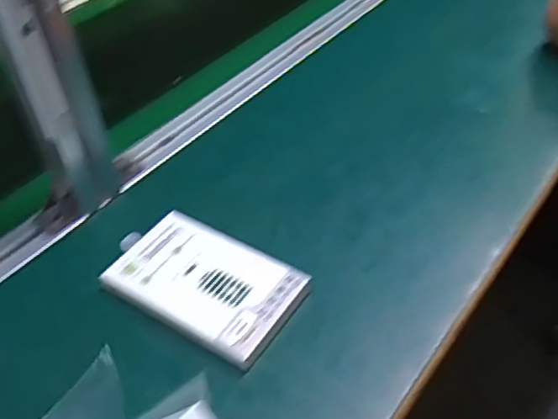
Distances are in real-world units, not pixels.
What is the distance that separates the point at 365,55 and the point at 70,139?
0.350 meters

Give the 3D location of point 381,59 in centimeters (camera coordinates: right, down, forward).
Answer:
(11.4, -16.7, 64.5)

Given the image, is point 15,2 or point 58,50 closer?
point 15,2

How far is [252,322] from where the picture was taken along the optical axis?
389 mm

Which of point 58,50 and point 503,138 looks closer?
point 58,50

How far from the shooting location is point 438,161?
0.528m

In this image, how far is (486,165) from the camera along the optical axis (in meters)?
0.518

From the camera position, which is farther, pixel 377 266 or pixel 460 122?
pixel 460 122

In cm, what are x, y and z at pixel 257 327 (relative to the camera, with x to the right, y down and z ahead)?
(-1.4, 7.9, 38.6)

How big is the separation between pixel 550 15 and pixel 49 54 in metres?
0.503

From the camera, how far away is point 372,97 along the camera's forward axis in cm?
59.5

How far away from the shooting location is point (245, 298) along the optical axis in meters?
0.402

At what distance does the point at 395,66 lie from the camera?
2.080 ft

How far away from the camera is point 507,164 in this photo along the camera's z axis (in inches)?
20.37

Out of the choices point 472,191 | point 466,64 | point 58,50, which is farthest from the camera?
point 466,64

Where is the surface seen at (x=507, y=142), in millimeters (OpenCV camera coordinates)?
(213, -62, 538)

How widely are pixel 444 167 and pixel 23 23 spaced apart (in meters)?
0.358

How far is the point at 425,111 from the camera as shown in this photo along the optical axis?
57.6 centimetres

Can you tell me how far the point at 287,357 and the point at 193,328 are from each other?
0.217 feet

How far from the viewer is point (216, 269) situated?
42.3 cm

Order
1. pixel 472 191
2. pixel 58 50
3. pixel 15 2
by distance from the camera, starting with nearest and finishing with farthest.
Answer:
pixel 15 2, pixel 58 50, pixel 472 191

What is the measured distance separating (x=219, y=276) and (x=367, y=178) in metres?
0.174

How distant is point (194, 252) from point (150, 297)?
0.161ft
